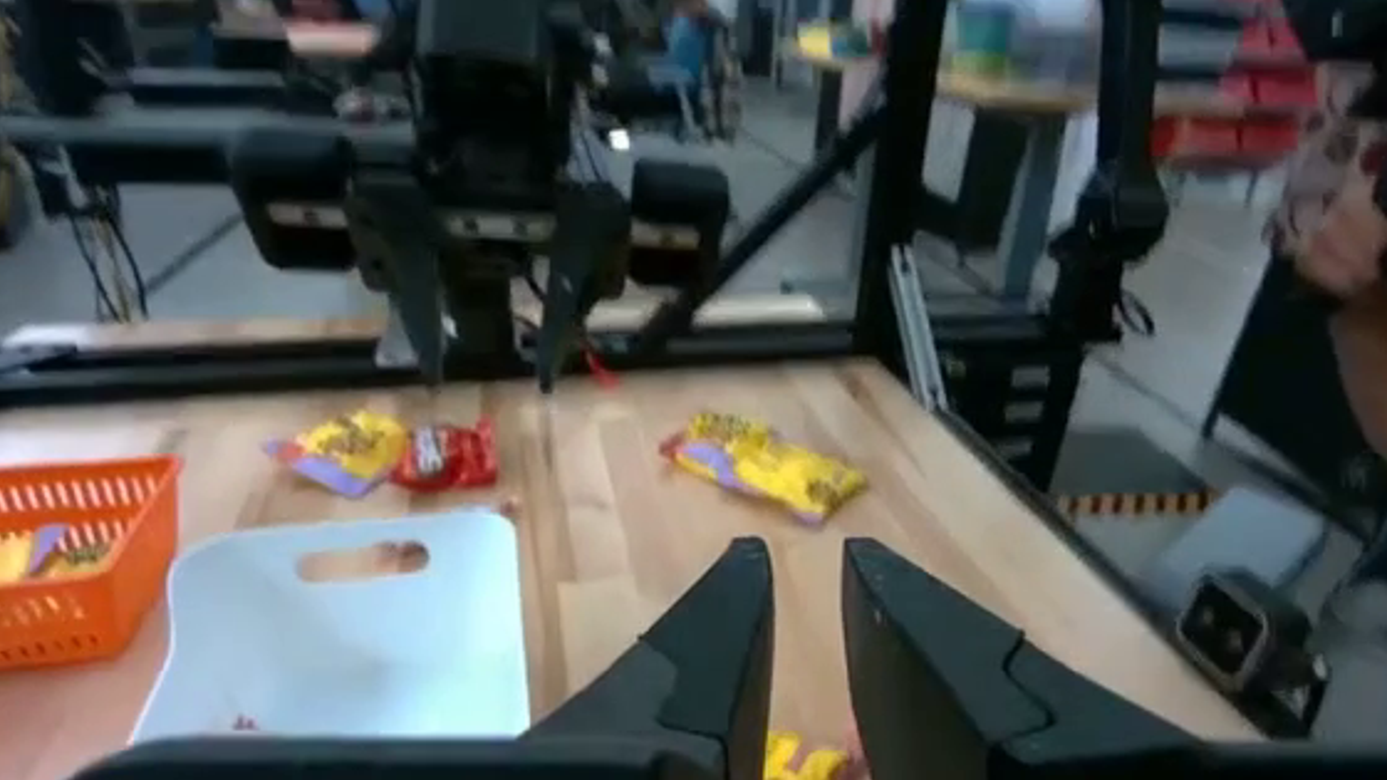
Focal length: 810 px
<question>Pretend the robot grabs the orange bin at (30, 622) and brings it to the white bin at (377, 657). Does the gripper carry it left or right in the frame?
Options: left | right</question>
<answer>right</answer>
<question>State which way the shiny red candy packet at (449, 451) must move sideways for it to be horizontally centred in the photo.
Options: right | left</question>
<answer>right</answer>
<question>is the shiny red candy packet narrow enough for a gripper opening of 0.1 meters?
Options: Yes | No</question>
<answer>Yes</answer>
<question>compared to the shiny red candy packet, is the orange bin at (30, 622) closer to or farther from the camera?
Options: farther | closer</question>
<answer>closer</answer>
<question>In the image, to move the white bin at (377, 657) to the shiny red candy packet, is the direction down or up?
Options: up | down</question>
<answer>up</answer>
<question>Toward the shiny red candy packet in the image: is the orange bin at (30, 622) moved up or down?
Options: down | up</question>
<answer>up</answer>
